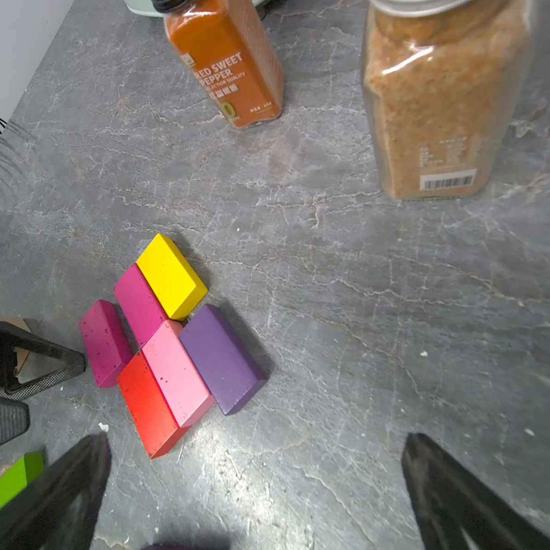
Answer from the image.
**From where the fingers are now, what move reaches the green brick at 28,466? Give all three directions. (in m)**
Left by 0.185 m, down by 0.153 m, forward by 0.093 m

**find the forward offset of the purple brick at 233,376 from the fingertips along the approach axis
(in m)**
0.074 m

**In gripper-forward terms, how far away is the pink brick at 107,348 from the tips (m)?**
0.123 m

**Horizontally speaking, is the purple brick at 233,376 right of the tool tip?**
No

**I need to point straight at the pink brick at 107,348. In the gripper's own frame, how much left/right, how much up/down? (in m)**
Left by 0.115 m, down by 0.064 m

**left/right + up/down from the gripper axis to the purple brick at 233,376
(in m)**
Left by 0.015 m, down by 0.044 m

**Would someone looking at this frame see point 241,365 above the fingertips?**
Yes

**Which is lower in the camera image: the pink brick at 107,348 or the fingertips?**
The fingertips

